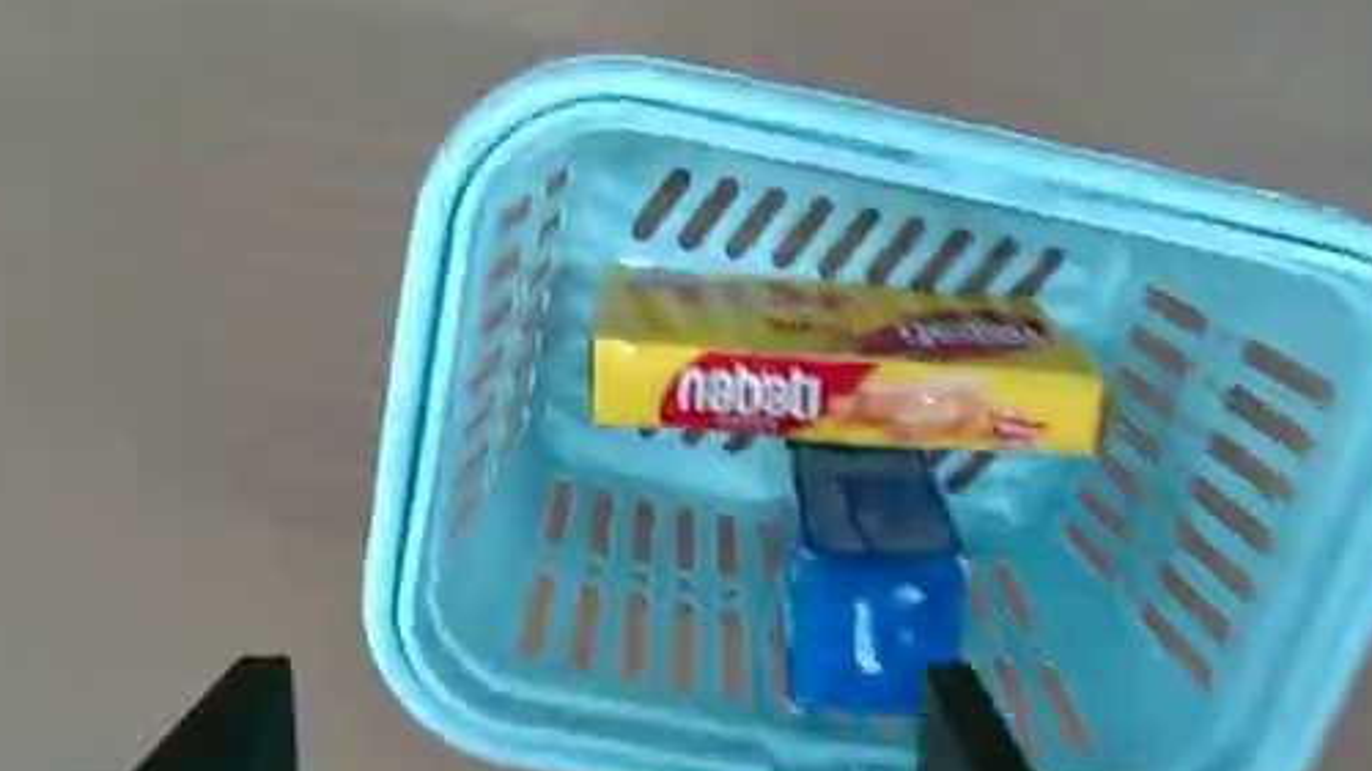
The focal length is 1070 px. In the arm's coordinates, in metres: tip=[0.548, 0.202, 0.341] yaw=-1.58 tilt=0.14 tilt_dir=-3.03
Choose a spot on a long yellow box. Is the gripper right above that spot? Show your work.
Long yellow box: pixel (808, 360)
Going straight down, the gripper lands at: (650, 243)
Gap right in the picture ≈ 0.061 m
Gap up in the picture ≈ -0.027 m
Picture right, in the arm's axes = (cos(yaw), sin(yaw)) = (cos(-1.58), sin(-1.58)) = (-0.009, -1.000)
Picture up, in the arm's axes = (-sin(yaw), cos(yaw)) = (1.000, -0.009)
Move = gap right × picture right + gap up × picture up = 0.061 × (-0.009, -1.000) + (-0.027) × (1.000, -0.009) = (-0.028, -0.061) m
Goal = tip + move = (0.548, 0.202) + (-0.028, -0.061) = (0.520, 0.141) m
Distance to move = √((-0.028)² + (-0.061)²) = 0.067 m
Lined up (within 0.02 m)? 0.067 ≥ 0.02, so no
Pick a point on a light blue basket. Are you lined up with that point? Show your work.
Light blue basket: pixel (1186, 591)
Going straight down, the gripper lands at: (650, 243)
Gap right in the picture ≈ 0.209 m
Gap up in the picture ≈ -0.116 m
Picture right, in the arm's axes = (cos(yaw), sin(yaw)) = (cos(-1.58), sin(-1.58)) = (-0.009, -1.000)
Picture up, in the arm's axes = (-sin(yaw), cos(yaw)) = (1.000, -0.009)
Move = gap right × picture right + gap up × picture up = 0.209 × (-0.009, -1.000) + (-0.116) × (1.000, -0.009) = (-0.118, -0.208) m
Goal = tip + move = (0.548, 0.202) + (-0.118, -0.208) = (0.430, -0.006) m
Distance to move = √((-0.118)² + (-0.208)²) = 0.239 m
Lined up (within 0.02 m)? 0.239 ≥ 0.02, so no
